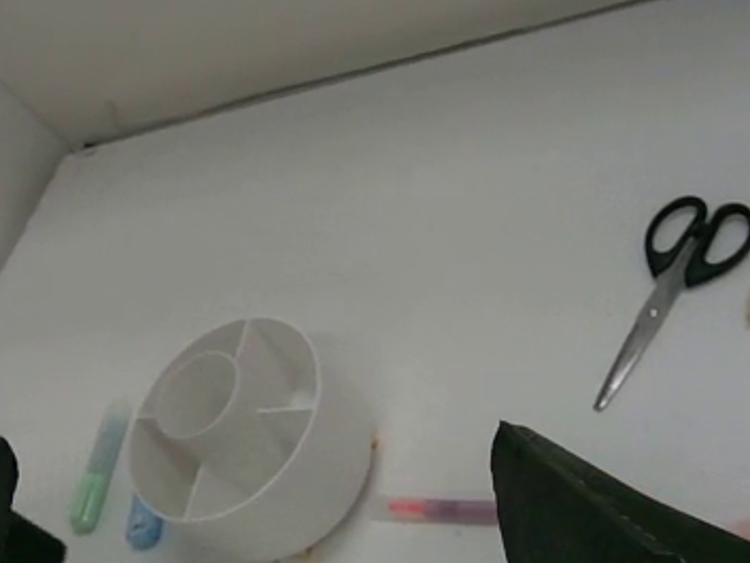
How far do I shift left or right to line up with the scissor blade?
1. right 9.3 in 2. left 9.3 in

1.

How far forward, along the gripper's axis, is the scissor blade from the tips of the jaws?
1. 10.3 in 2. 16.1 in

1.

